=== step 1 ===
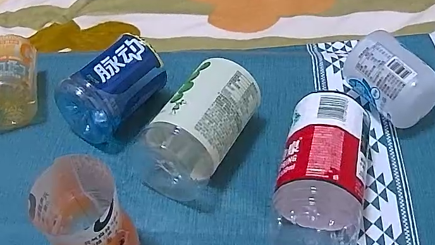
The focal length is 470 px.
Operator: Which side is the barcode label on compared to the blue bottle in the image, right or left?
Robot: Right.
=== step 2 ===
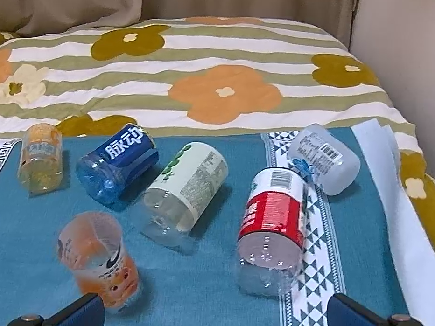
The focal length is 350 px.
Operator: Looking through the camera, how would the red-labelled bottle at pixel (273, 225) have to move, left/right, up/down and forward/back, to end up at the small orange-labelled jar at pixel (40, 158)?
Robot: 26.6cm to the left, then 8.0cm up, then 7.5cm forward.
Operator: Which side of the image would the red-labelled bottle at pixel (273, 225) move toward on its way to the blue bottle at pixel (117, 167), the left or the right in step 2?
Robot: Left.
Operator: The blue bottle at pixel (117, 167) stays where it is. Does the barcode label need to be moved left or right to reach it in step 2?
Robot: Left.
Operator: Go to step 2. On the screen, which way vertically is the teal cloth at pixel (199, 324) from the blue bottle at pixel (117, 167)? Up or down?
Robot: Down.
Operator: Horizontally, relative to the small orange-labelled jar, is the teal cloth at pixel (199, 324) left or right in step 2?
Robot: Right.
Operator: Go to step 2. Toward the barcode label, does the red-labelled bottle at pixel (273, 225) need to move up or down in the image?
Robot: Up.
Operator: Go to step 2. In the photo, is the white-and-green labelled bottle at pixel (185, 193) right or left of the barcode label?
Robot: Left.
